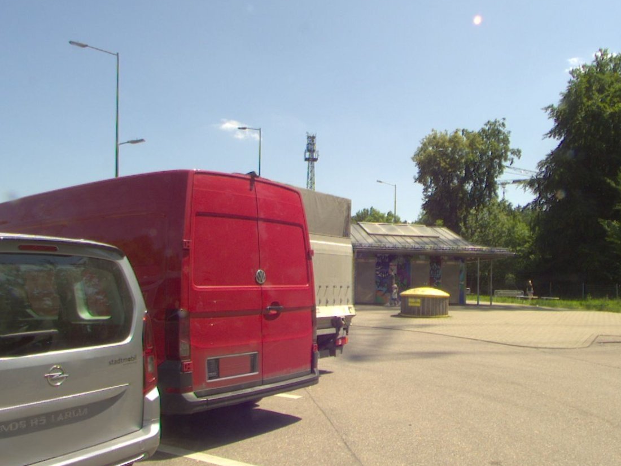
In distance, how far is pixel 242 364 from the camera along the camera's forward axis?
5.33 meters

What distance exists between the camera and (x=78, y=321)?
4.37 metres

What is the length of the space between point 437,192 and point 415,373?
187 ft

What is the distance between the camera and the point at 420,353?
38.3 ft

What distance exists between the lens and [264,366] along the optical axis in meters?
5.49

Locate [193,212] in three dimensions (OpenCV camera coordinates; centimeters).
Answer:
(-104, -17, 512)

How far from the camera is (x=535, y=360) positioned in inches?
409

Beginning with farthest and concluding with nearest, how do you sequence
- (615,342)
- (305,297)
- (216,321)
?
(615,342)
(305,297)
(216,321)

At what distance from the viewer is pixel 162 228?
5.21 meters

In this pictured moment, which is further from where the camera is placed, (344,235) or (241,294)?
(344,235)

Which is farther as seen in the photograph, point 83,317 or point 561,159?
point 561,159

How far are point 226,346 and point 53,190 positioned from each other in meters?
3.03

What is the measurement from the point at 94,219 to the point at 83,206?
11.0 inches

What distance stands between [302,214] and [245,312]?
136 cm

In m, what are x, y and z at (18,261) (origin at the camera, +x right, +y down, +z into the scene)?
(-1.70, 0.17, 3.39)

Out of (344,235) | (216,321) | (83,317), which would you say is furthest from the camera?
(344,235)

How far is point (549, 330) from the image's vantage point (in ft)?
53.7

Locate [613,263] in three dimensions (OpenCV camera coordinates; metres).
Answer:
(26.56, 2.54, 46.69)

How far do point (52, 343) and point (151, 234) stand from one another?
2057mm

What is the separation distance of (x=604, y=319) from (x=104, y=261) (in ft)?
66.9

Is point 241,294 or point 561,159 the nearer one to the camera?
point 241,294

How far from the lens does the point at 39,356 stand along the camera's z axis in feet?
10.8

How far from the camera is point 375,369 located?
31.2ft
